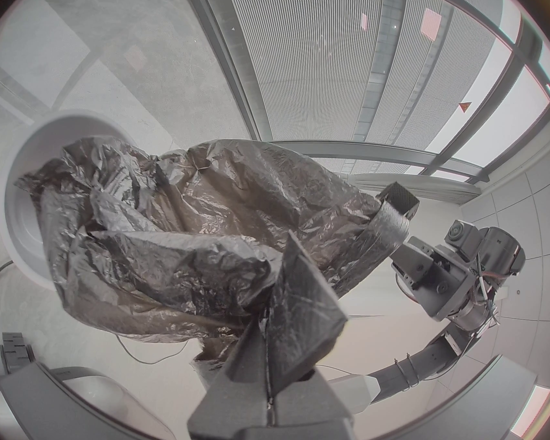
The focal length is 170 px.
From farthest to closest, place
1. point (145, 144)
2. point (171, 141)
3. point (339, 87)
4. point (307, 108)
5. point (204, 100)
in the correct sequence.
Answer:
1. point (307, 108)
2. point (339, 87)
3. point (204, 100)
4. point (171, 141)
5. point (145, 144)

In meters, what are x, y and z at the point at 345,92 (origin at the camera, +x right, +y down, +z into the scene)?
(0.512, -0.917, 0.986)

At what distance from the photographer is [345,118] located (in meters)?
1.219

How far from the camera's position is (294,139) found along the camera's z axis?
1540mm

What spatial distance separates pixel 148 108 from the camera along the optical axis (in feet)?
1.337

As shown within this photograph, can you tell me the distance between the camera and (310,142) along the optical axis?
155.5 cm

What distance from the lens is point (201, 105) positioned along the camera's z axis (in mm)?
688

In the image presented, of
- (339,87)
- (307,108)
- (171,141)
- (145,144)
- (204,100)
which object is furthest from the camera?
(307,108)

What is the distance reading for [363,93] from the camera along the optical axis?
961 millimetres

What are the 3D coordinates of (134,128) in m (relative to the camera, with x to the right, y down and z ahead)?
(-0.421, -0.286, 0.374)

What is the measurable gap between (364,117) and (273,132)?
2.656 feet

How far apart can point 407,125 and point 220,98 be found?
147.1cm

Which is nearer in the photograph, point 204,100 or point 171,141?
point 171,141

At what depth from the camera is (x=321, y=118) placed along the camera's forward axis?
1.265 metres

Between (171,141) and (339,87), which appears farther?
(339,87)

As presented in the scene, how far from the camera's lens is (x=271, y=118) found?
1322 mm

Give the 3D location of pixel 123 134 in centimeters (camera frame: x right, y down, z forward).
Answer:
(-42.9, -25.3, 34.3)

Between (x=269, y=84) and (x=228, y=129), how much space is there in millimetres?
466

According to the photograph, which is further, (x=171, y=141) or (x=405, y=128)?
(x=405, y=128)

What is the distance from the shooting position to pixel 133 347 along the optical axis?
0.335 meters

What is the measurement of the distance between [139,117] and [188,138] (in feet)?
0.847

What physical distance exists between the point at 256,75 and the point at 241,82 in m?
0.124

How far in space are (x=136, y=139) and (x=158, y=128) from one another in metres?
0.109
